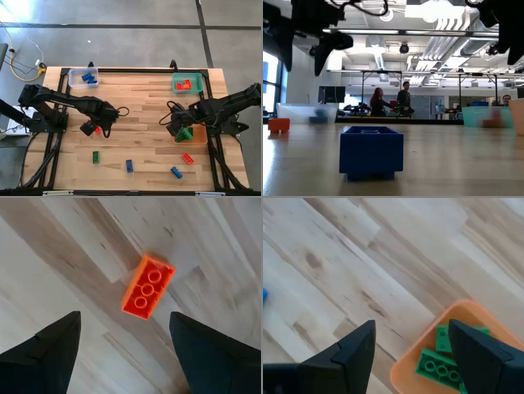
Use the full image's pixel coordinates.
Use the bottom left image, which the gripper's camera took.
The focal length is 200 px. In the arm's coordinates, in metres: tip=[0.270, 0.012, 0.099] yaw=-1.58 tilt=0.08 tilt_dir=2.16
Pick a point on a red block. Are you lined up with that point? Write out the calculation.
Red block: pixel (148, 287)
Going straight down, the gripper lands at: (127, 264)
Error right in the image ≈ 0.022 m
Error up in the image ≈ -0.020 m
Image right, in the arm's axes = (cos(yaw), sin(yaw)) = (cos(-1.58), sin(-1.58)) = (-0.009, -1.000)
Image up, in the arm's axes = (-sin(yaw), cos(yaw)) = (1.000, -0.009)
Move = error right × image right + error up × image up = 0.022 × (-0.009, -1.000) + (-0.020) × (1.000, -0.009) = (-0.020, -0.022) m
New position = tip + move = (0.270, 0.012) + (-0.020, -0.022) = (0.250, -0.010) m
Length of the move = √((-0.020)² + (-0.022)²) = 0.030 m
Lined up (within 0.02 m)? 0.030 ≥ 0.02, so no
